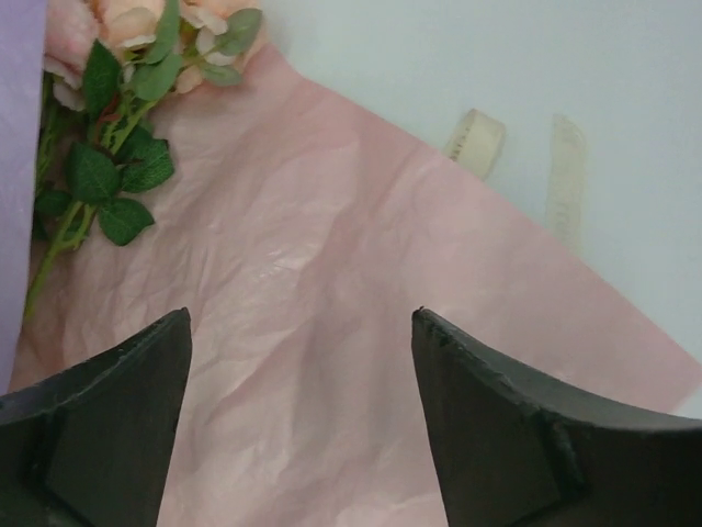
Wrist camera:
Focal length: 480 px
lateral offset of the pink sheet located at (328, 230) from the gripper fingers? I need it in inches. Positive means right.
+0.6
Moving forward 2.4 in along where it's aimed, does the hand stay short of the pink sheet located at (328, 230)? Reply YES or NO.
YES
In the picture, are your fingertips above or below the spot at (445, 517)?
above
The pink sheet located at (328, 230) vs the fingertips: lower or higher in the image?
higher
